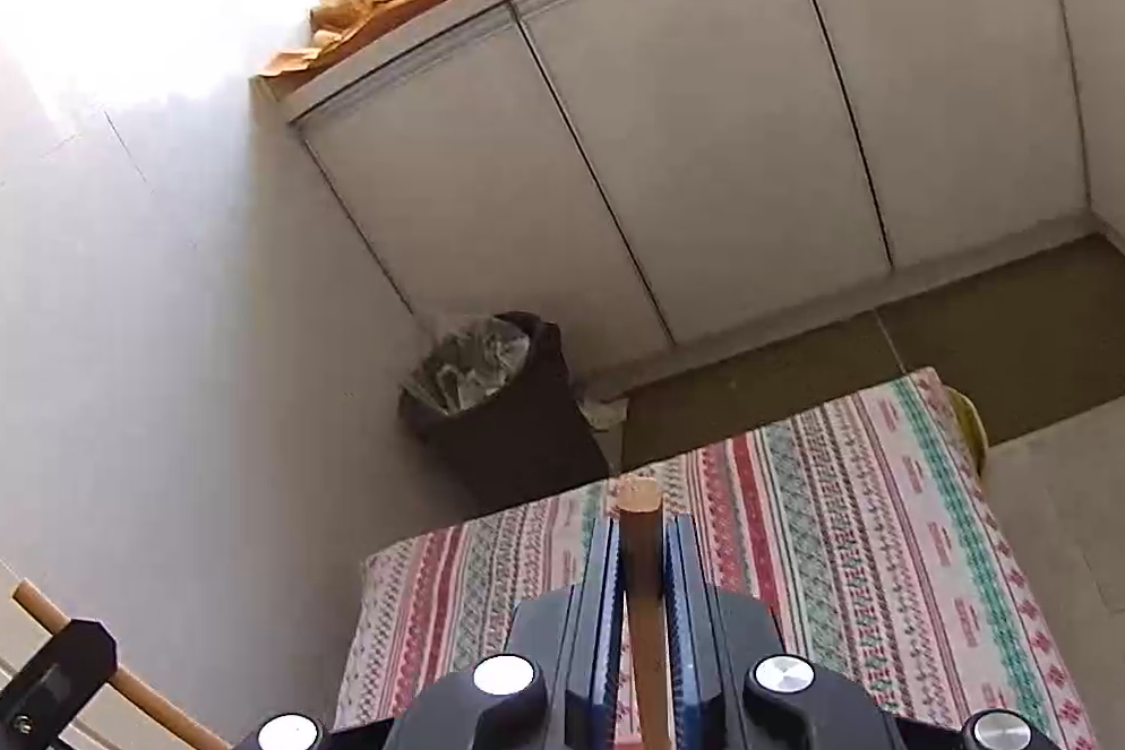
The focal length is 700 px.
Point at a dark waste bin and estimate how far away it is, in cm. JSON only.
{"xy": [497, 402], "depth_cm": 95.4}
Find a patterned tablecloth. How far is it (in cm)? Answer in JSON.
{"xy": [883, 561], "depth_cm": 49.3}
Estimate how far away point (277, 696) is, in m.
0.621
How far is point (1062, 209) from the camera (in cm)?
105.4
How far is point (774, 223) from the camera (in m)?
1.083
